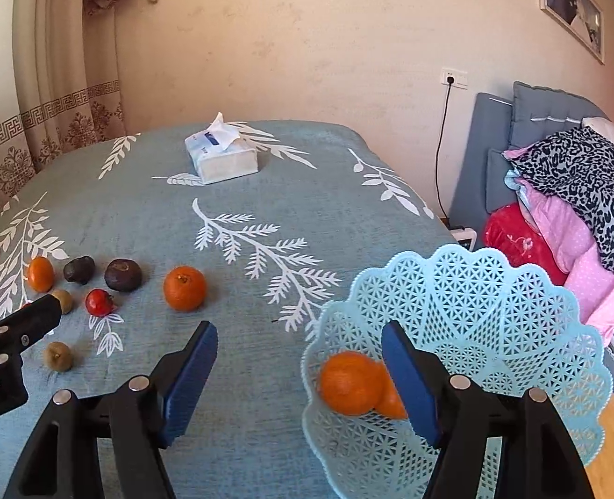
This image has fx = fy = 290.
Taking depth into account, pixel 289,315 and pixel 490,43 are 1703 mm apart.
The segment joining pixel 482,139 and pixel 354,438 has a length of 1565 mm.
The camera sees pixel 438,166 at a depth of 1418 mm.
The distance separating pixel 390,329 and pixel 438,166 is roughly 1557 mm.
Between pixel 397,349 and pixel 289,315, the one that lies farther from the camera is pixel 289,315.
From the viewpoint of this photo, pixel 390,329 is 109 mm away.
